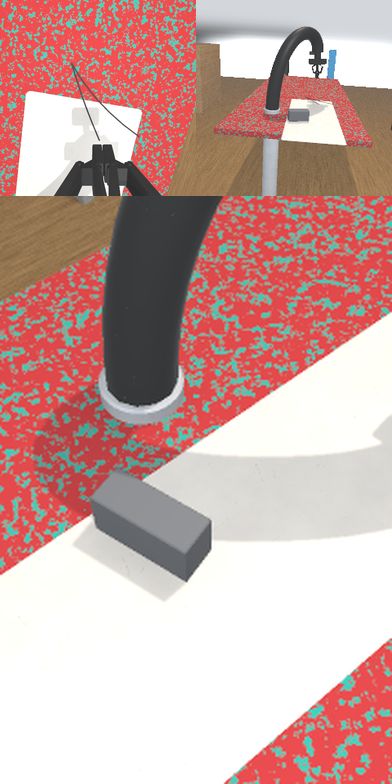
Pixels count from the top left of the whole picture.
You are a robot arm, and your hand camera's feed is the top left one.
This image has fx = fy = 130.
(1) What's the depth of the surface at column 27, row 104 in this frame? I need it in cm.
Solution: 29.7 centimetres
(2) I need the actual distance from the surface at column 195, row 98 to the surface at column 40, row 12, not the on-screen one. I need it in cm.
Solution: 40.2 centimetres
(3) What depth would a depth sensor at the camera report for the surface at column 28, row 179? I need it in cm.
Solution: 32.9 centimetres
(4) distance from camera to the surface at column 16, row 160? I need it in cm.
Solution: 31.9 centimetres
